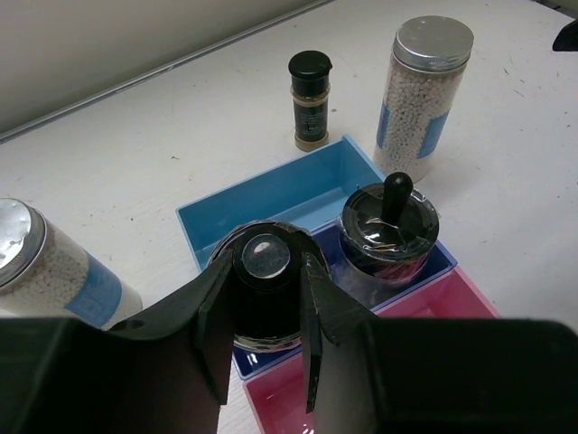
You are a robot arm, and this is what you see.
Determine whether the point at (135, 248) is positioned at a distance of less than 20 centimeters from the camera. nope
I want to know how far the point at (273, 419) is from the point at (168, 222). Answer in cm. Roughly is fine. about 22 centimeters
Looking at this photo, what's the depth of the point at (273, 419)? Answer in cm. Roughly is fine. about 27 centimeters
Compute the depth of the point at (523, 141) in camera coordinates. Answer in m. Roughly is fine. about 0.39 meters
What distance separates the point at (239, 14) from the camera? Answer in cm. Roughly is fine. about 58 centimeters
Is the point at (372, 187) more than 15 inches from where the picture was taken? nope
